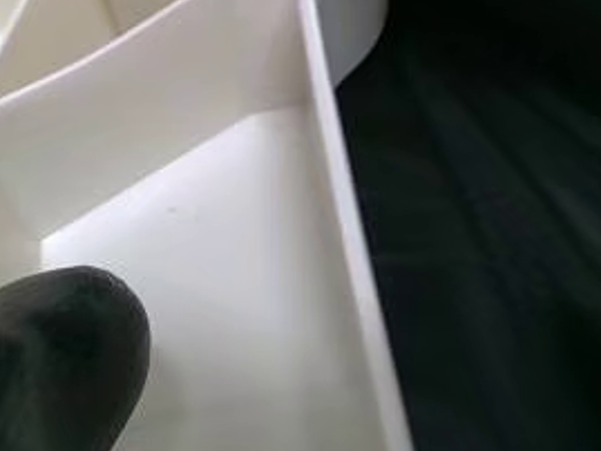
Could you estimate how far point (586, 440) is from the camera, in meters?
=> It's 0.131 meters away.
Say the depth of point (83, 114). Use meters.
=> 0.135 meters.
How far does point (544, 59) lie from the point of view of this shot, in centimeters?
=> About 16.8 centimeters.
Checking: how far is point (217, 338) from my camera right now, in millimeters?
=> That's 138 millimeters.
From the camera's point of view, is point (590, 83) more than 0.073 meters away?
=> yes
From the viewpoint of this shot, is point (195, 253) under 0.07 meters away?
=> no
